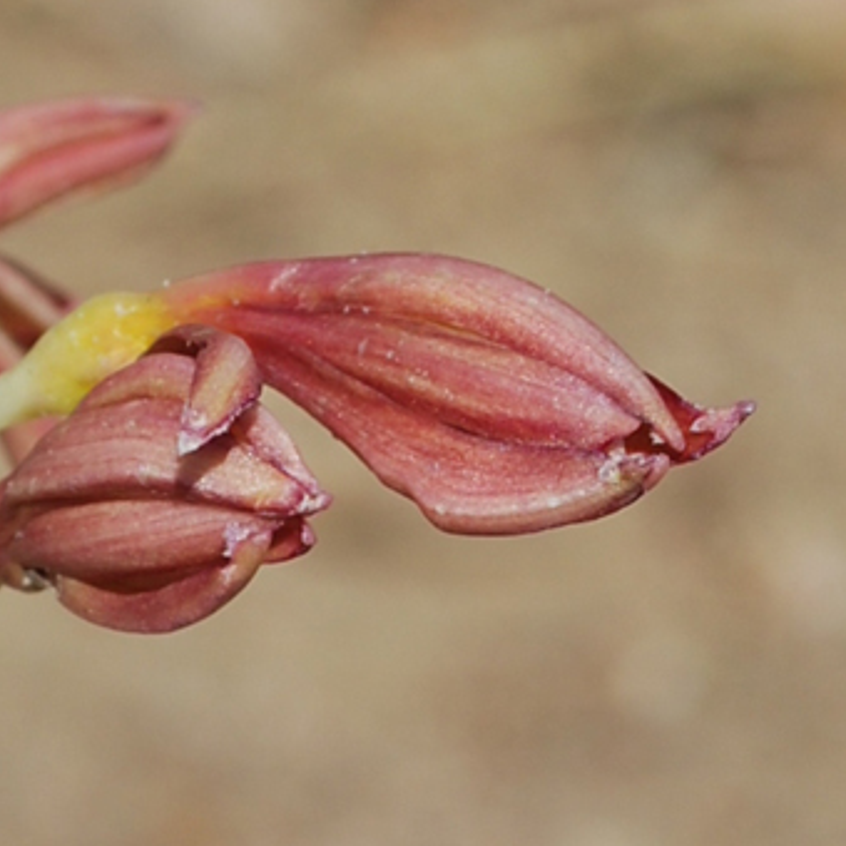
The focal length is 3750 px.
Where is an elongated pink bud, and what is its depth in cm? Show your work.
Position in the image: (461, 386)
Edges: (172, 287), (700, 456)
Span in the image = √((700 − 172)² + (456 − 287)²) = 554 px
Actual span ≈ 3.5 cm
Depth = focal length × actual span / span in the image = 3750 × 3.5 / 554 = 23.7 cm
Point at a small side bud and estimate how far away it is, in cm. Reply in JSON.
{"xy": [150, 498], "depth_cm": 23.2}
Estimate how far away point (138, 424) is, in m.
0.233
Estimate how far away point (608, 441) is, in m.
0.233
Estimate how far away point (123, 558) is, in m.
0.235
